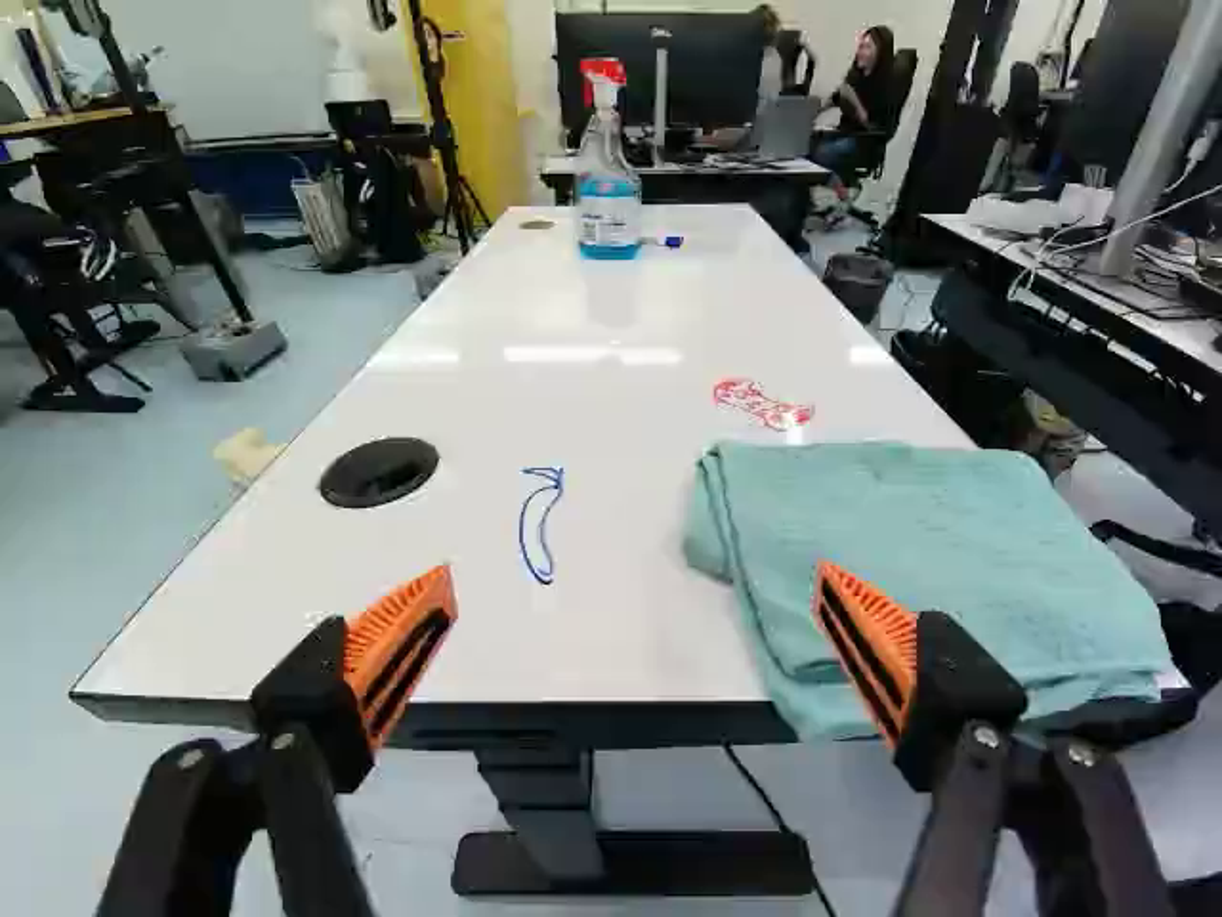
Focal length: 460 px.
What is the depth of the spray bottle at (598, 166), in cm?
73.6
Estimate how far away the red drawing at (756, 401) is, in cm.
46.5
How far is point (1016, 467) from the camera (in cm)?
32.9
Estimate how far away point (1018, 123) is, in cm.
383.7
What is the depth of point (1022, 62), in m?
3.886
